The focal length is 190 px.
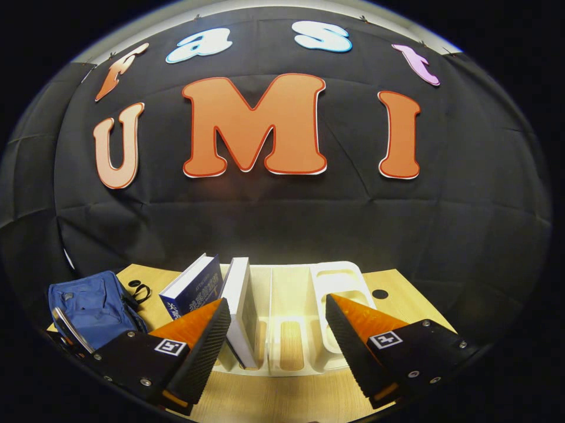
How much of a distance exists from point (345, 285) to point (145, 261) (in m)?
0.719

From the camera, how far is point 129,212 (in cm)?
48.9

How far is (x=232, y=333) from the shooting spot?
185 mm

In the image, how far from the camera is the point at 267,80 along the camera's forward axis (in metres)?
0.376

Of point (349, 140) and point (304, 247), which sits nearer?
point (349, 140)

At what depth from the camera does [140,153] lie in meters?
0.412

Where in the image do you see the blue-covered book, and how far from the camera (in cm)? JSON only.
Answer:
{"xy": [195, 287], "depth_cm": 24.3}

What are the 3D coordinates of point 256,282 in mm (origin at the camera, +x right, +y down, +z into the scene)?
(-57, 181, 389)

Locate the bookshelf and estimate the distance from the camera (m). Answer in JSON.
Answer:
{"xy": [298, 317], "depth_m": 0.403}

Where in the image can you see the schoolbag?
[92, 309]

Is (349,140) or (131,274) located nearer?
(349,140)

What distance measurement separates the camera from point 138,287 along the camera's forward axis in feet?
1.444

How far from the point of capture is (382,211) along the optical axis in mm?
516

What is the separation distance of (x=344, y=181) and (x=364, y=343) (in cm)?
45.9

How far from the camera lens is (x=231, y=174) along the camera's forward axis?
1.489ft

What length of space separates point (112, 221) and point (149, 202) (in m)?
0.241

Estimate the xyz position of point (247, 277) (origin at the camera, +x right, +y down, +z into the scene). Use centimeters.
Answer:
(-5.7, 12.4, 29.2)

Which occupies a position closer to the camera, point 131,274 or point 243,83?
point 243,83

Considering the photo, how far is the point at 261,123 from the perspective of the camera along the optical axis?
40.7 cm

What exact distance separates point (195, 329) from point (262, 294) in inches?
13.45
